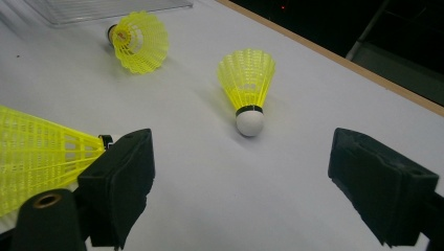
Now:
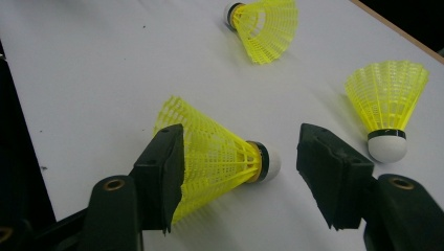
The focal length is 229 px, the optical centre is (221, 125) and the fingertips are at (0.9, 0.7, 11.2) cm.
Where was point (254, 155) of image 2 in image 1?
[100, 145]
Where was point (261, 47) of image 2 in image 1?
[143, 59]
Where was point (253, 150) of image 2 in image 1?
[99, 141]
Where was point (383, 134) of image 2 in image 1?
[243, 111]
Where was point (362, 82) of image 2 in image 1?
[223, 72]
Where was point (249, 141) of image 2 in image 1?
[100, 135]
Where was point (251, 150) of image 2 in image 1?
[96, 141]
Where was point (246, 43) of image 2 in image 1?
[123, 57]
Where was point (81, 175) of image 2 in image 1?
out of view
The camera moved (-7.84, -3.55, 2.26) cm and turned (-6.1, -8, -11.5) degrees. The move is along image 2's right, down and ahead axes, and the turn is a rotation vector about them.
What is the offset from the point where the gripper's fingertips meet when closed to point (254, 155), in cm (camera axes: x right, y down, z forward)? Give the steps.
Same point in image 1: (100, 145)
Lens distortion: small
With the camera's turn undone = (100, 145) rotated by (6.1, 8, 11.5) degrees = (139, 100)
Disparity in x = 139 − 254 = -115 px
Pixels from centre = 139 − 221 = -82 px
Depth = (focal length × move right − pixels from centre × move ahead) / disparity = (229 × (-7.84) − (-82) × 2.26) / (-115) = (-1795.36 − (-185.32)) / (-115) = -1610.04 / (-115) = 14.0 cm
Right of the camera = (x − centre x) × depth / focal length = (254 − 221) × 14.0 / 229 = 2.0 cm
Down from the camera = (y − centre y) × depth / focal length = (155 − 125) × 14.0 / 229 = 1.8 cm
Offset = (right, down, depth) − fingertips = (2.0, 1.8, 14.0) − (0.9, 0.7, 11.2) = (1.1, 1.1, 2.8) cm
Between the fingers? no
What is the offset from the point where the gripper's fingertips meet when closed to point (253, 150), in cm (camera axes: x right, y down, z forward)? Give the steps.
Same point in image 1: (99, 141)
Lens distortion: small
With the camera's turn undone = (99, 141) rotated by (6.1, 8, 11.5) degrees = (139, 96)
Disparity in x = 139 − 253 = -114 px
Pixels from centre = 139 − 221 = -82 px
Depth = (focal length × move right − pixels from centre × move ahead) / disparity = (229 × (-7.84) − (-82) × 2.26) / (-114) = (-1795.36 − (-185.32)) / (-114) = -1610.04 / (-114) = 14.1 cm
Right of the camera = (x − centre x) × depth / focal length = (253 − 221) × 14.1 / 229 = 2.0 cm
Down from the camera = (y − centre y) × depth / focal length = (150 − 125) × 14.1 / 229 = 1.5 cm
Offset = (right, down, depth) − fingertips = (2.0, 1.5, 14.1) − (0.9, 0.7, 11.2) = (1.1, 0.8, 2.9) cm
Between the fingers? no
